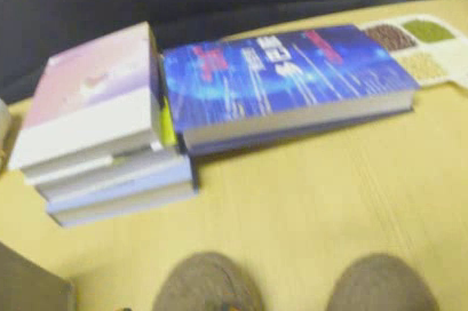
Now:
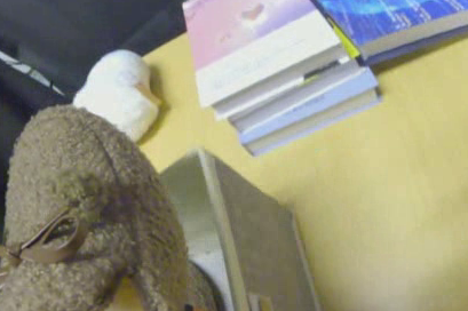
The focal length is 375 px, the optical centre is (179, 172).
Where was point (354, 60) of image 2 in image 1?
[170, 147]
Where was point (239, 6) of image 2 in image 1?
[88, 71]
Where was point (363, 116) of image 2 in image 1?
[173, 207]
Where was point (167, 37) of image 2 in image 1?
hidden
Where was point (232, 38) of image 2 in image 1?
[66, 103]
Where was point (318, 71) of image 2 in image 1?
[128, 153]
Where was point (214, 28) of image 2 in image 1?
[58, 89]
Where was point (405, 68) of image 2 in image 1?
[236, 161]
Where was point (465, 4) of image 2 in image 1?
[322, 98]
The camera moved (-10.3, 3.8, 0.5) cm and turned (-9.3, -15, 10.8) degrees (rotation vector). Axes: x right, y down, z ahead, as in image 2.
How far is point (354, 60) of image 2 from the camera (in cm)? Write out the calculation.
Same point in image 1: (170, 147)
Lens distortion: too large to triangulate
Depth by eye ≈ 33.0 cm
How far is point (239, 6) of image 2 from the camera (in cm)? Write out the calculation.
Same point in image 1: (88, 71)
Lens distortion: too large to triangulate
Depth by eye ≈ 42.3 cm
